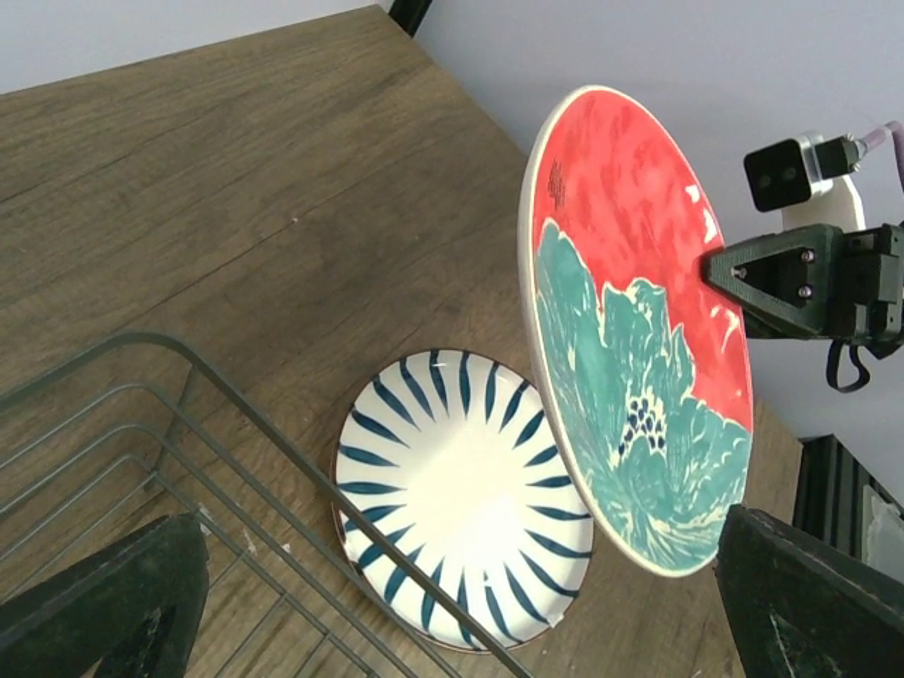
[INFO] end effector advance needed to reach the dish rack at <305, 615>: 0.14m
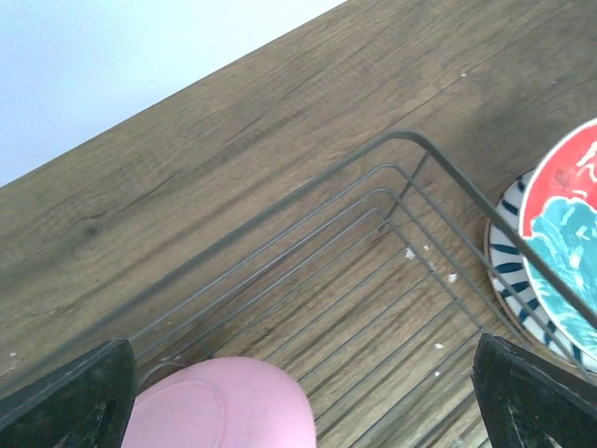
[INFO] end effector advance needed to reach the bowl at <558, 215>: 0.20m
